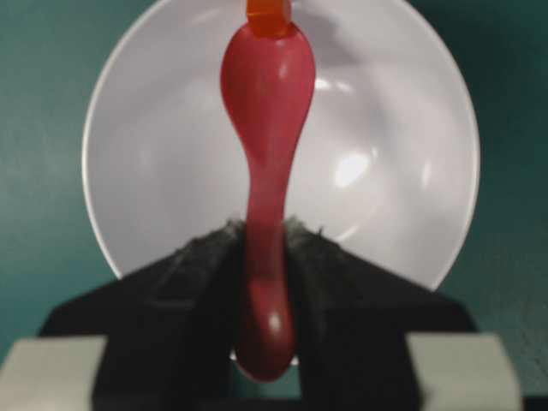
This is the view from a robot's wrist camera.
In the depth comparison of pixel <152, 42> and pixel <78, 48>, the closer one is pixel <152, 42>.
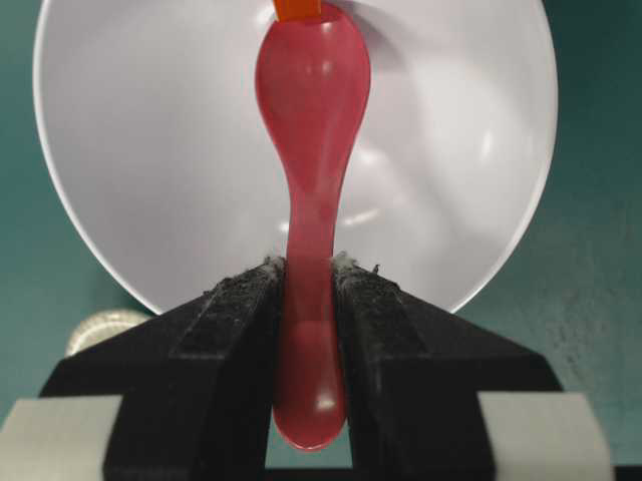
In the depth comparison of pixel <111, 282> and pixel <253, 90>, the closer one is pixel <253, 90>.
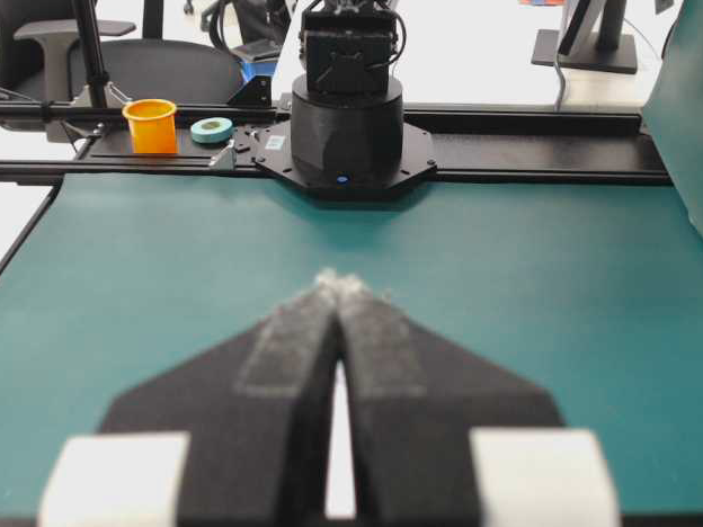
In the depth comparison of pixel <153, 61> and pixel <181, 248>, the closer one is pixel <181, 248>.
